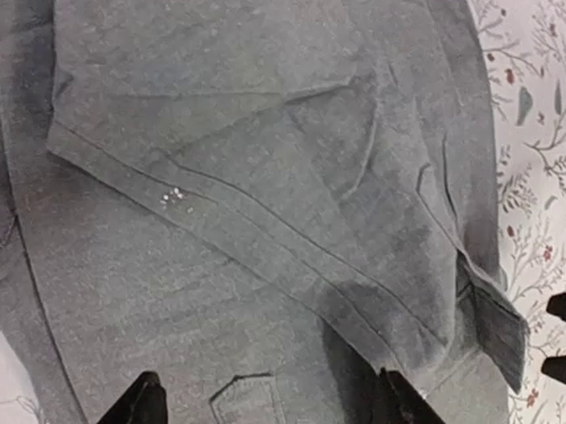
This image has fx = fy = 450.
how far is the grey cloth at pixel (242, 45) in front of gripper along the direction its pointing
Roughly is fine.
around 10 centimetres
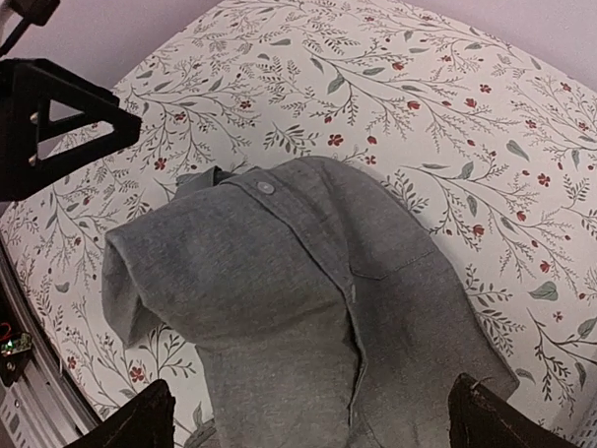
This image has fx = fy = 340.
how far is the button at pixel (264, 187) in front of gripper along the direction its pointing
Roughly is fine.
around 15 centimetres
